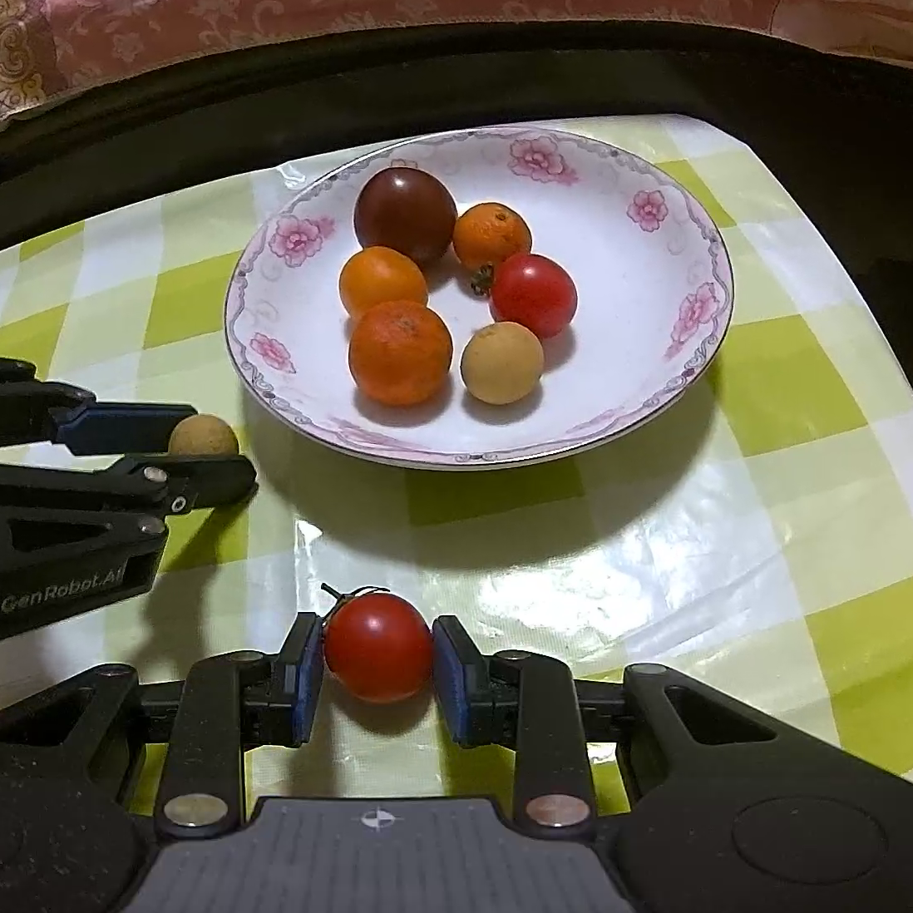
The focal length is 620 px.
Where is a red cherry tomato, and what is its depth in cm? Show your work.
Position in the image: (380, 647)
Opposite edges: (376, 587), (378, 703)
Apparent size = sqrt((378 - 376)**2 + (703 - 587)**2) = 116 px
True size ~ 2.7 cm
Depth = focal length * true size / apparent size = 620 * 2.7 / 116 = 14.4 cm
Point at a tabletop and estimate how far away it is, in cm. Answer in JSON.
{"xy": [794, 560], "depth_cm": 15.5}
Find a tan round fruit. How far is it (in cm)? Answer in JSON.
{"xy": [204, 436], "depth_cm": 20.5}
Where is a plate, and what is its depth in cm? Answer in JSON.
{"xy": [627, 338], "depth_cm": 20.0}
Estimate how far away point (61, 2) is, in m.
0.241
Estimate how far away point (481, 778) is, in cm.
14.8
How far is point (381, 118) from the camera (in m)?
0.295
